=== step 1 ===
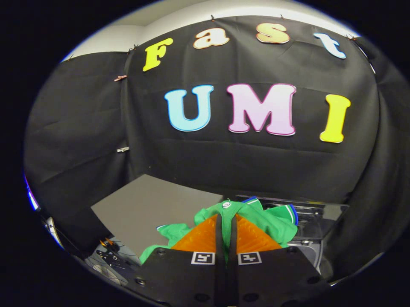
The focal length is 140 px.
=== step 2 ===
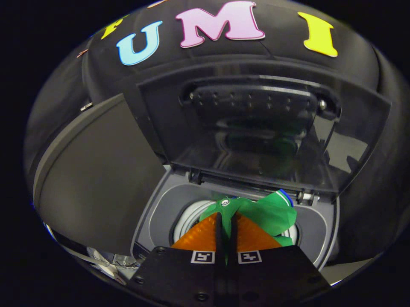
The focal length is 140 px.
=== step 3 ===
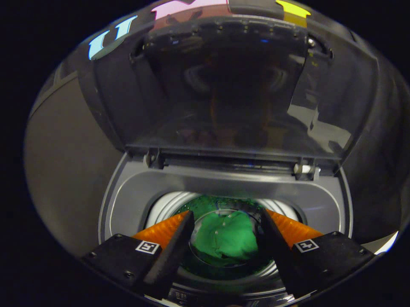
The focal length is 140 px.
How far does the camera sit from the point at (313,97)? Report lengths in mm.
94

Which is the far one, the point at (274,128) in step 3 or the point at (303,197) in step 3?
point at (303,197) in step 3

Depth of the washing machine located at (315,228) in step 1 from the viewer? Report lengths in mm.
279

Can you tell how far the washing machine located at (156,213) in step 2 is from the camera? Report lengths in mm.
274

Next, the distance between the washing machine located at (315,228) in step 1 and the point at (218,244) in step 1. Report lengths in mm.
435

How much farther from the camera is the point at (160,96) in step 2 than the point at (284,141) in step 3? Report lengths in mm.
50

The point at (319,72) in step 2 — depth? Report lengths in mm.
77

